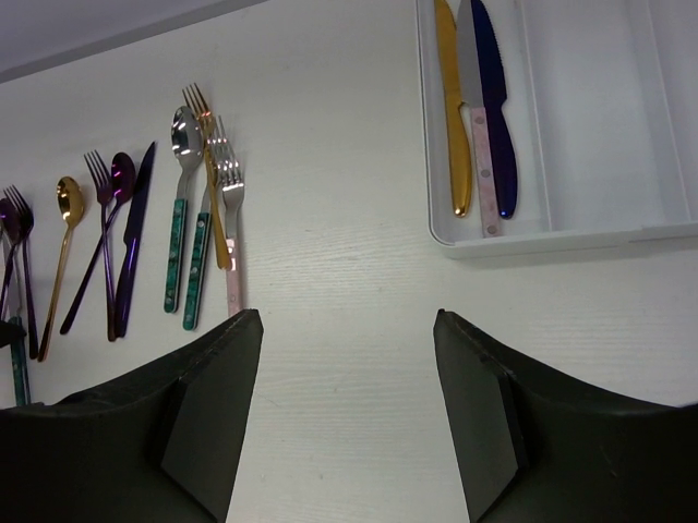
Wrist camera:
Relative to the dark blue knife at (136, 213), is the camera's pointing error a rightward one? yes
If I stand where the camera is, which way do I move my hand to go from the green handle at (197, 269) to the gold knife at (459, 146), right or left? right
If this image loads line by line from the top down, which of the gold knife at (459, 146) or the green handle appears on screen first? the gold knife
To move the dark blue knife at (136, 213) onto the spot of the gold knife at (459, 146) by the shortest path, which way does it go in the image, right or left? right
